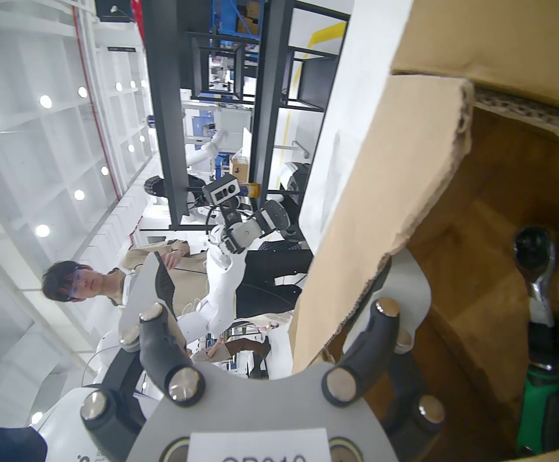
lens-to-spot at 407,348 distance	73 mm
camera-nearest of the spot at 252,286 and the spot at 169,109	The spot at 169,109
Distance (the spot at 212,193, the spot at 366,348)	378 mm
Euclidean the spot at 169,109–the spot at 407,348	823 mm
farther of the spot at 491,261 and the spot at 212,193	The spot at 212,193
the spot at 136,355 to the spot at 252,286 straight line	965 mm
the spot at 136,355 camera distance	73 mm
